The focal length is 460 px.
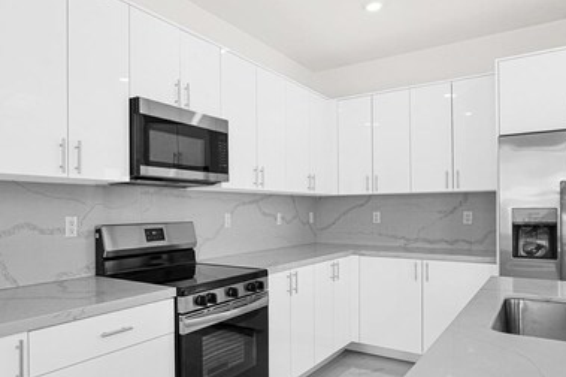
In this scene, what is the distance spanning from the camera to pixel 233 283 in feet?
7.60

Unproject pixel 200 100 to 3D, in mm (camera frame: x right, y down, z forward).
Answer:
(-483, -501, 2610)

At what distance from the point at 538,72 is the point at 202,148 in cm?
229

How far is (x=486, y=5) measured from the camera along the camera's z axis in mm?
3436

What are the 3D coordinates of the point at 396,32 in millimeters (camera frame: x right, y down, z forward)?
(861, -1221, 3829)

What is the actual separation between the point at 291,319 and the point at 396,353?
1.23m

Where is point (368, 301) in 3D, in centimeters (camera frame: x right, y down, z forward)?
(67, 92, 383)

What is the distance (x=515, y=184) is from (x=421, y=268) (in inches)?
34.4

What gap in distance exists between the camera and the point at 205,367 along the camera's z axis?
6.99ft

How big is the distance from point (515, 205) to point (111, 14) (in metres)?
2.75

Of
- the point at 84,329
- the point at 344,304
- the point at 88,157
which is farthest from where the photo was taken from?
the point at 344,304

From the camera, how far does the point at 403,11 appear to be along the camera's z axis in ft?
11.3

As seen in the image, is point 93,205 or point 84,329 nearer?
point 84,329

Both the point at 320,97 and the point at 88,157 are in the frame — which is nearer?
the point at 88,157

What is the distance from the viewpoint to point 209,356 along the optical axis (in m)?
2.16

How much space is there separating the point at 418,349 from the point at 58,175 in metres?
2.99

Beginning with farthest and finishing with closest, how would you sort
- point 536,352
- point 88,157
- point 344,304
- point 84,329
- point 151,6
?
point 344,304 > point 151,6 > point 88,157 > point 84,329 > point 536,352

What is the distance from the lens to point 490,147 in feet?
12.0

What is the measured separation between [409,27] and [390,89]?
61 cm

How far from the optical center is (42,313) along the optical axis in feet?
4.78

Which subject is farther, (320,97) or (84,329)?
(320,97)

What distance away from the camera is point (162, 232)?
8.76ft

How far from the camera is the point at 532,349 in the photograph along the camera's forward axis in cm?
109
